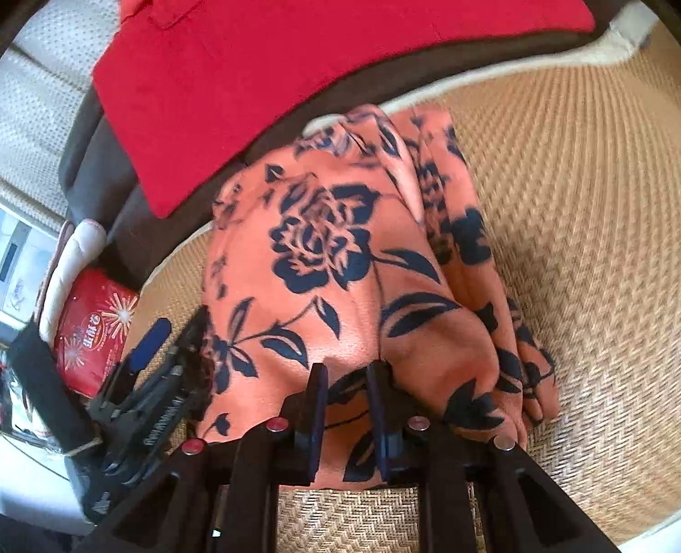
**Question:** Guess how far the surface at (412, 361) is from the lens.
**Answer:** roughly 9.5 centimetres

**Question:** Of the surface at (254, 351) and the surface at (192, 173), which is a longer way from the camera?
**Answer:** the surface at (192, 173)

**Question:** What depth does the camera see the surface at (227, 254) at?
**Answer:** roughly 16.4 centimetres

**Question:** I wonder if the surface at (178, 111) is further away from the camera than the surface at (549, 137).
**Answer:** yes

